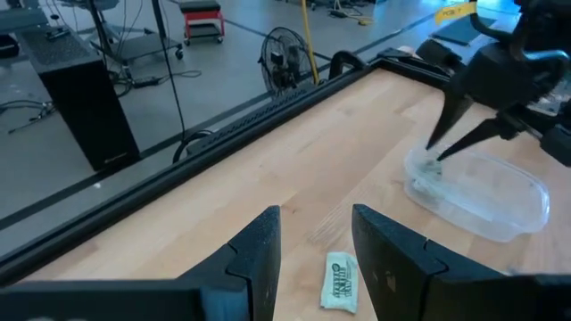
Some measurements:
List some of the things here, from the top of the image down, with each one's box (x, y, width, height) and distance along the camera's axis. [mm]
black fan: [259, 27, 54, 70]; 1671 mm
black computer tower: [18, 27, 121, 143]; 1242 mm
clear plastic container: [405, 146, 145, 96]; 359 mm
white silica gel packet: [320, 252, 39, 62]; 268 mm

